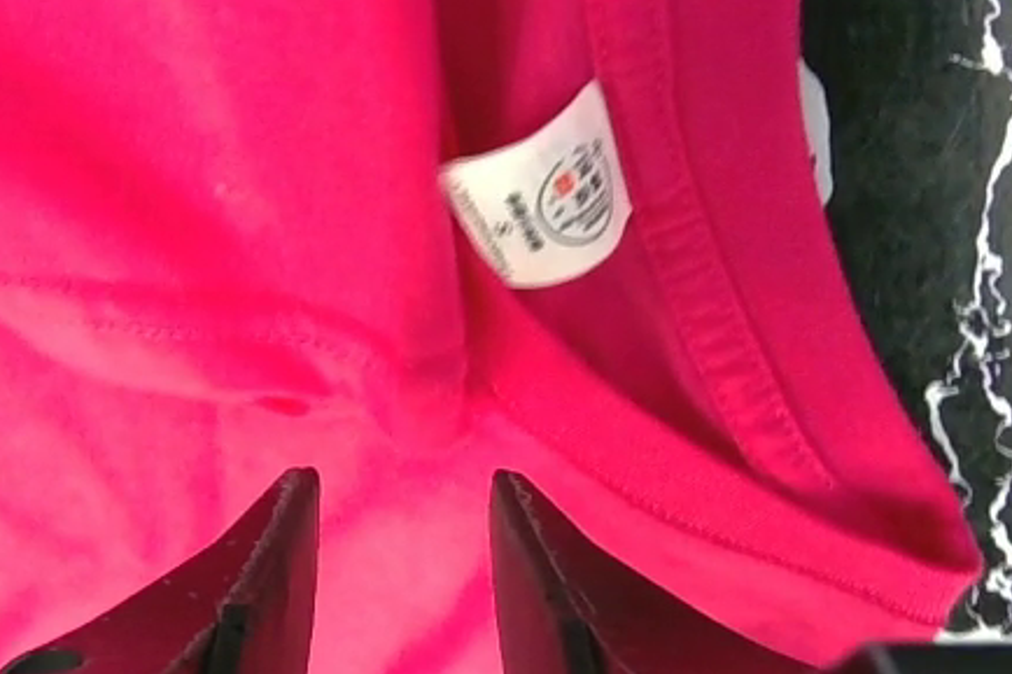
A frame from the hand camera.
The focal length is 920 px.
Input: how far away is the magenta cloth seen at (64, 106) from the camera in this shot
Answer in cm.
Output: 16.1 cm.
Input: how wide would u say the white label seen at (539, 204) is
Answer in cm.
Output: 2.6 cm.
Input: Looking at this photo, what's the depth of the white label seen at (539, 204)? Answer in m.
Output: 0.142 m.
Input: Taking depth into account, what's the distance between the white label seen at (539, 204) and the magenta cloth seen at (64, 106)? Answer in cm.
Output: 8.6 cm.
